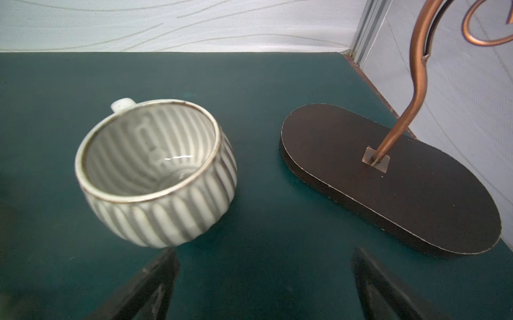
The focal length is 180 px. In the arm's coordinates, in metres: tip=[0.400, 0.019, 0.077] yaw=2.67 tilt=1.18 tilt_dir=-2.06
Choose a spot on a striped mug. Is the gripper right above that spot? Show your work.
Striped mug: pixel (155, 167)
Where the gripper would land: (253, 283)
Offset right in the image ≈ -0.096 m
Offset up in the image ≈ 0.081 m
Image right, in the arm's axes = (cos(yaw), sin(yaw)) = (cos(2.67), sin(2.67)) = (-0.891, 0.454)
Image up, in the arm's axes = (-sin(yaw), cos(yaw)) = (-0.454, -0.891)
Move = offset right × image right + offset up × image up = -0.096 × (-0.891, 0.454) + 0.081 × (-0.454, -0.891) = (0.049, -0.116) m
Goal = tip + move = (0.400, 0.019) + (0.049, -0.116) = (0.449, -0.097) m
Length of the move = √(0.049² + (-0.116)²) = 0.126 m
Lined up (within 0.02 m)? 0.126 ≥ 0.02, so no
